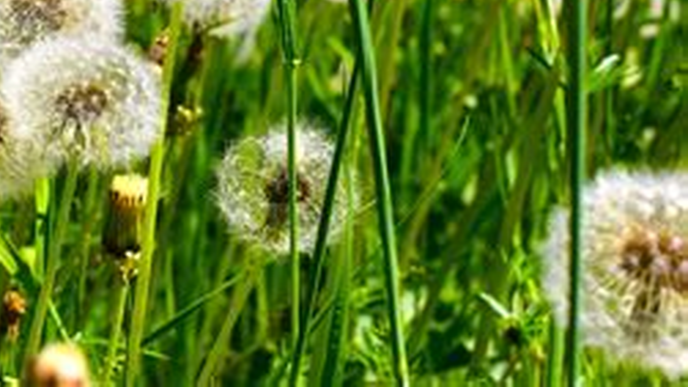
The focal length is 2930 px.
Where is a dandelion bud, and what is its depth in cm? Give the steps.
Position in the image: (124, 215)
Opposite edges: (119, 256), (132, 174)
Size in pixels = √((132 - 119)² + (256 - 174)²) = 83 px
True size ≈ 2.1 cm
Depth = focal length × true size / size in pixels = 2930 × 2.1 / 83 = 74.1 cm
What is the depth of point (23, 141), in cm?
67.2
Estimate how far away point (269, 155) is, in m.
0.700
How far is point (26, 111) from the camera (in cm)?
66.2
